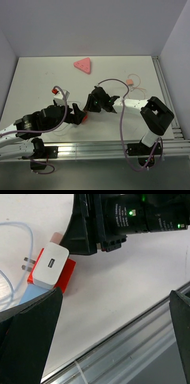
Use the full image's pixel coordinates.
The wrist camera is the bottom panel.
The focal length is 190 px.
What is the projected distance from the fingertips to the red block near (64, 281) along the approach direction? Give it in meters. Leave out the unit. 0.098
What is the fingertip distance to the white plug near (50, 266)? Give it in meters. Leave out the unit. 0.130
Distance the end effector must still advance to draw level with the metal rail near (138, 336)? Give it in meters. Leave out the unit. 0.065
How big is the sideways gap from the hand to the metal rail near (138, 336), and which way? Give it in meters. 0.038 to the right
Which way should the end effector shift to line up with the red block near (64, 281), left or right? left
